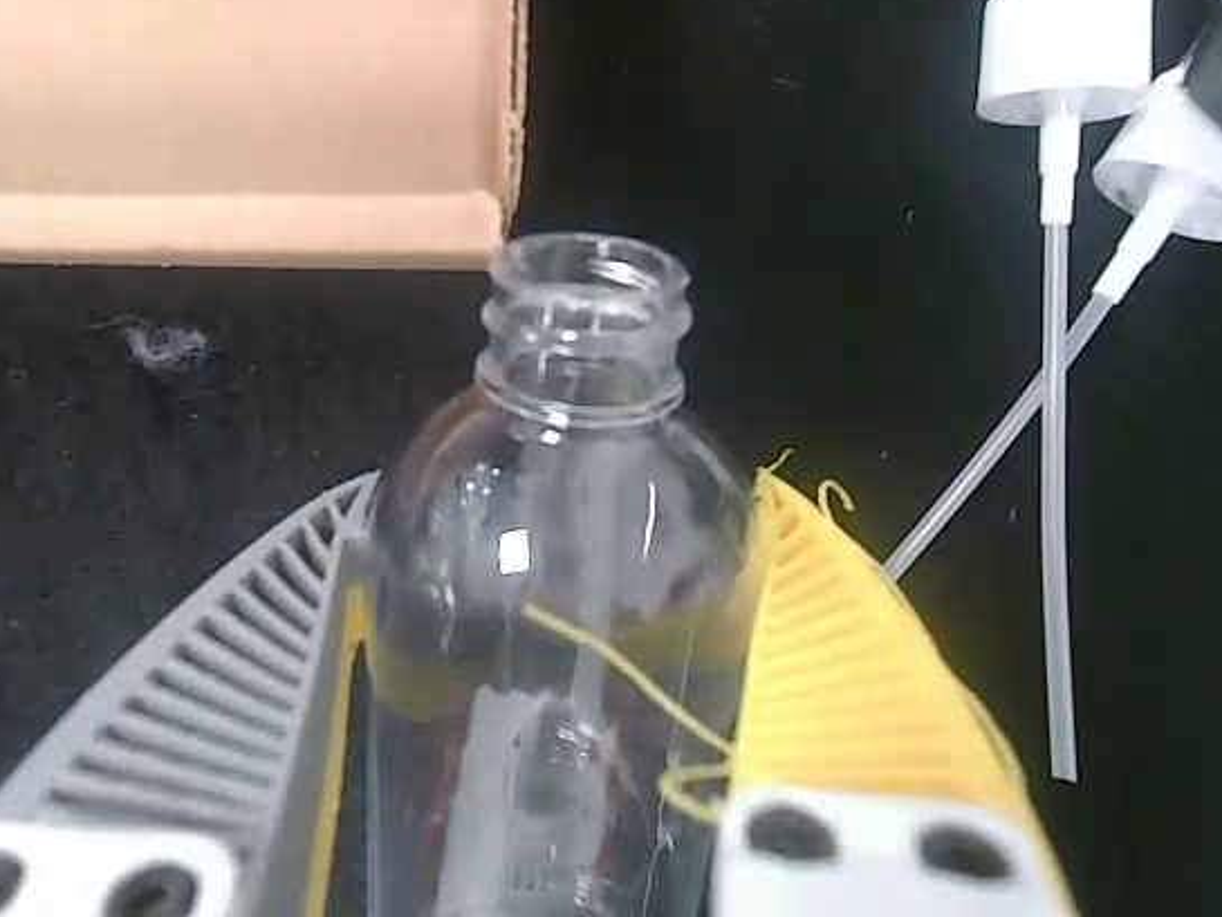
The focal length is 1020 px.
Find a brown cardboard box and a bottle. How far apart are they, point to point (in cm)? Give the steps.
Brown cardboard box: pixel (124, 52), depth ≈ 16.9 cm
Bottle: pixel (563, 489), depth ≈ 10.5 cm
Difference across the image ≈ 9.5 cm
Depth difference = 16.9 − 10.5 = 6.4 cm
Total distance = √(difference across the image² + depth difference²) = √(9.5² + 6.4²) = 11.5 cm
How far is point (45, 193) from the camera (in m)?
0.17
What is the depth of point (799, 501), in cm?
11.9
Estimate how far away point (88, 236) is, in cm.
16.5
